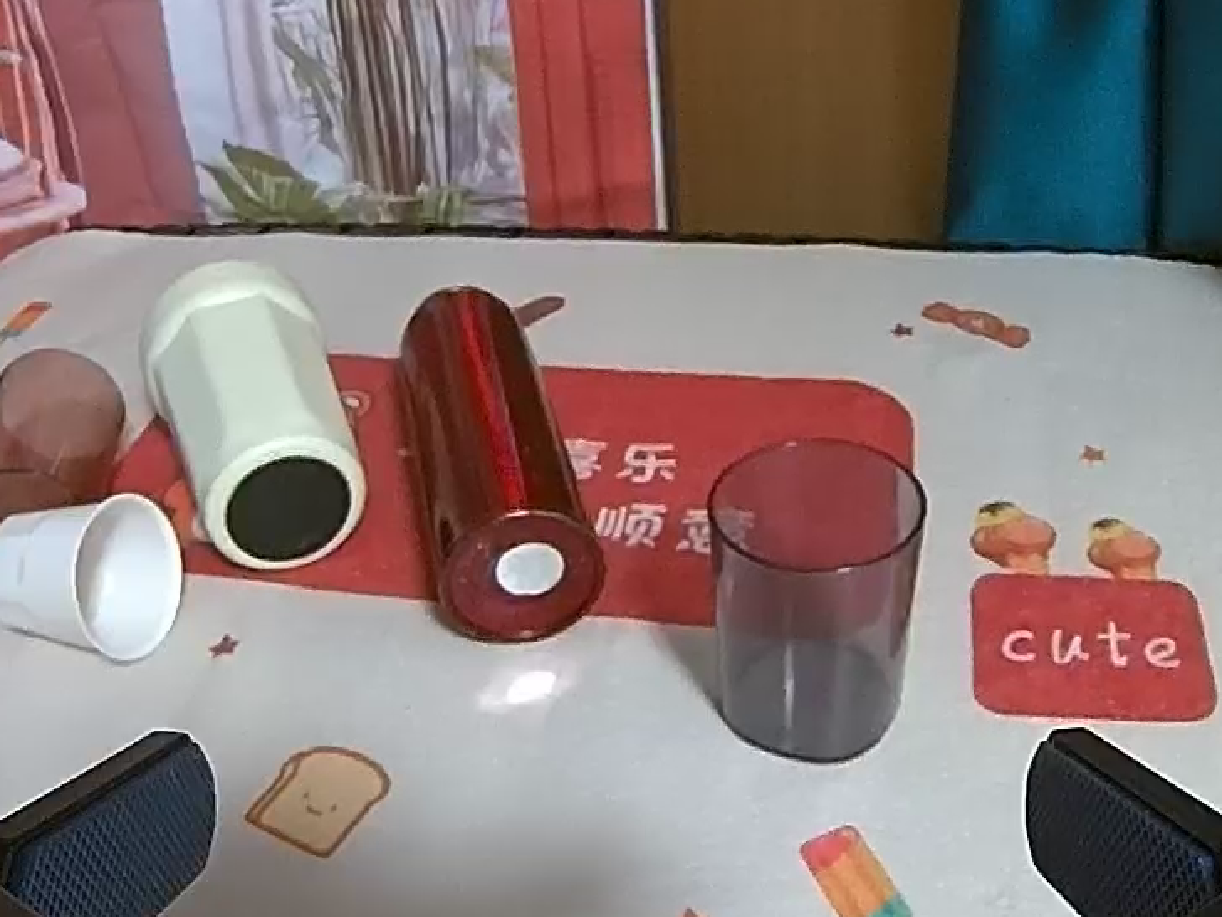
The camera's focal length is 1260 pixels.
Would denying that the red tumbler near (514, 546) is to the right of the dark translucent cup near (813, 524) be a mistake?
No
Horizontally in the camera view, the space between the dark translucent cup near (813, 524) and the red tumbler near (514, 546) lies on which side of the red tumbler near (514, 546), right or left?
Right
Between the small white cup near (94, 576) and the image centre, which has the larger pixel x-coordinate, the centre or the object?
The centre
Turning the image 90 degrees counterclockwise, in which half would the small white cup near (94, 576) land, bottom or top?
Bottom
